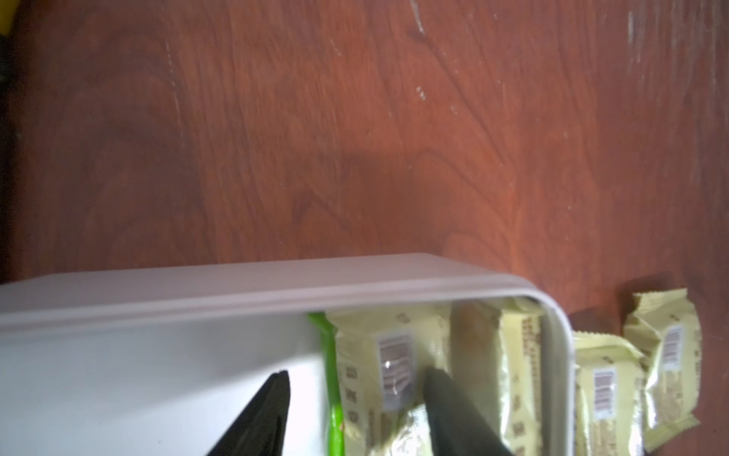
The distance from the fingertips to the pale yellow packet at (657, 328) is 17.5cm.
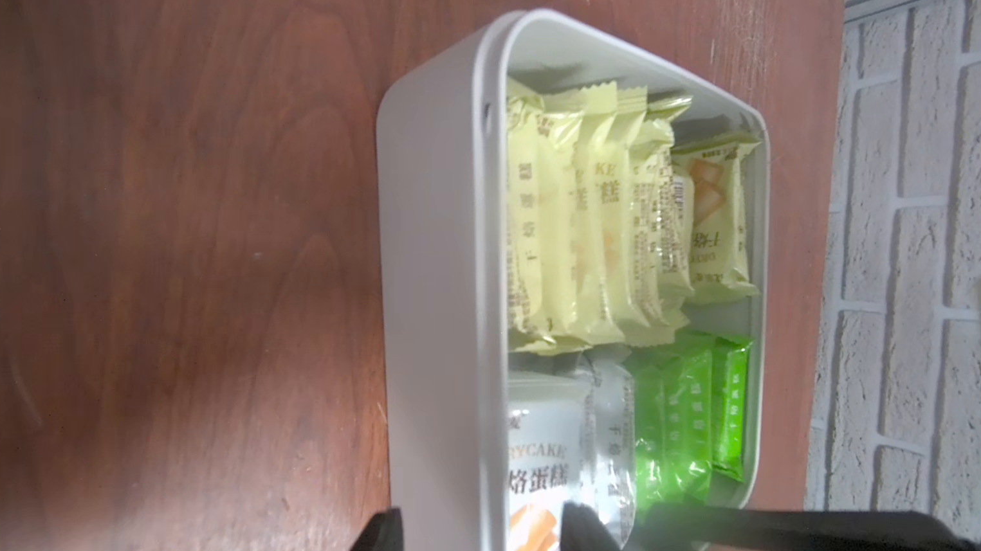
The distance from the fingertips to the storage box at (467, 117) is 8.9cm.
